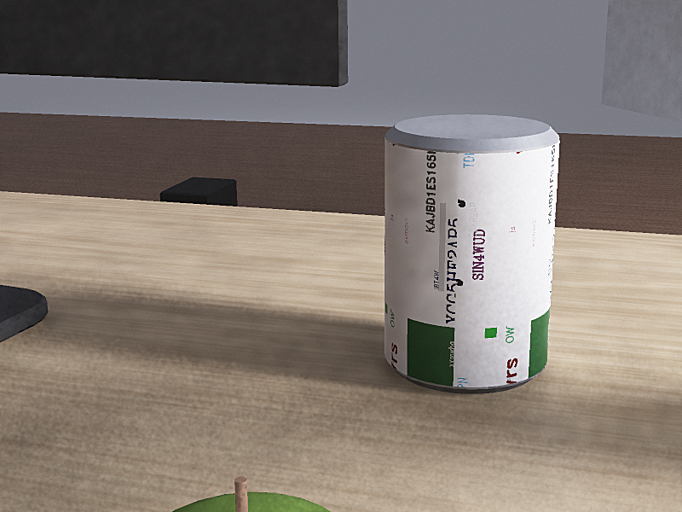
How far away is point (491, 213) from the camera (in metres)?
0.382

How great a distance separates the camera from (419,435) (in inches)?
14.69

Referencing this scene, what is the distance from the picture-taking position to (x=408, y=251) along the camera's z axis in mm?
400

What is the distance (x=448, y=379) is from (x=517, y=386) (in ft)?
0.104

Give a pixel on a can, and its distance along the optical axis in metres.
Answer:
[469,250], 0.386 metres

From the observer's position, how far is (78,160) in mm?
4116

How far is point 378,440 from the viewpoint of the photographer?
369mm

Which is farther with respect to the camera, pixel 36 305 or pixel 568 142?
pixel 568 142

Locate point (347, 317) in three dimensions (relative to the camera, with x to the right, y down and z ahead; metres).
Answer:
(0.003, 0.032, 0.499)

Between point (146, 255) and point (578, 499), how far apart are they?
1.188 feet

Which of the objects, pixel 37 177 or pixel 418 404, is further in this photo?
pixel 37 177

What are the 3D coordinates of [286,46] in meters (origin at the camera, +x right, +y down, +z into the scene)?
(-0.019, -0.072, 0.327)

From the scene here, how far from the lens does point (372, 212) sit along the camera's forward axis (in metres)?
3.173

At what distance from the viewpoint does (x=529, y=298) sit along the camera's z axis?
400 millimetres

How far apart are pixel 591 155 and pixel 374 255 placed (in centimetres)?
365.9

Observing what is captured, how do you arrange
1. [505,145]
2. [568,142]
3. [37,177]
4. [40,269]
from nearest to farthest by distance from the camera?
1. [505,145]
2. [40,269]
3. [37,177]
4. [568,142]

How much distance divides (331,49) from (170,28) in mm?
63

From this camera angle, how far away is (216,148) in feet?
14.292
